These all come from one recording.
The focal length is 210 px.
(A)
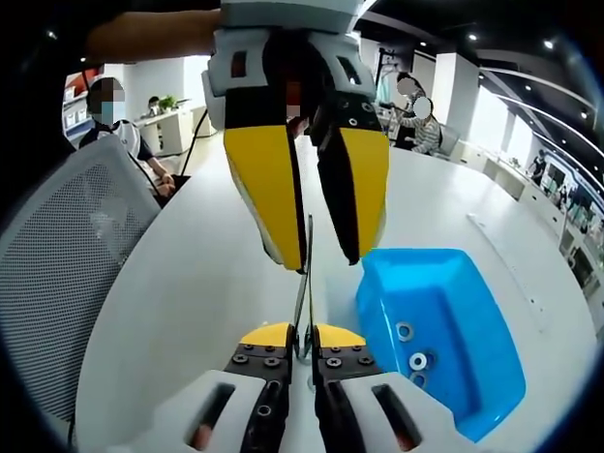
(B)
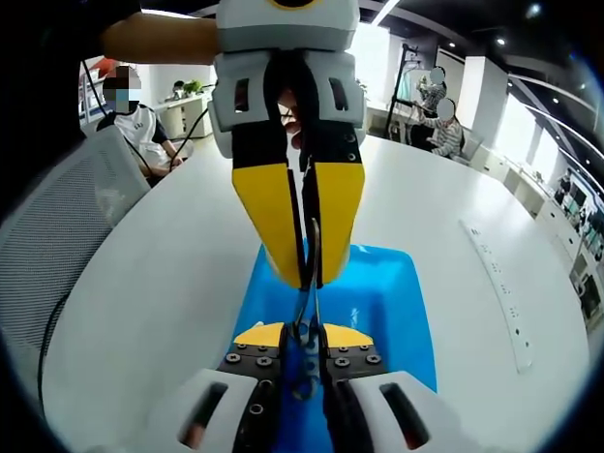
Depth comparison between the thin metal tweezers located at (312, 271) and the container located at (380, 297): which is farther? The container.
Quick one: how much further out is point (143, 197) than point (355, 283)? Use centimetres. 10.5 cm.
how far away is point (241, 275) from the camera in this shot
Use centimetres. 18.8 cm.
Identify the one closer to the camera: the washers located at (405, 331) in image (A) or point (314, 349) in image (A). Point (314, 349) in image (A).
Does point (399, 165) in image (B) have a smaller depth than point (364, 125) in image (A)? No.
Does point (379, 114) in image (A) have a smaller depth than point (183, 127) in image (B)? Yes.
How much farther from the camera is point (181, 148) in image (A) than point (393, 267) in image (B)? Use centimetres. 259.0 cm.
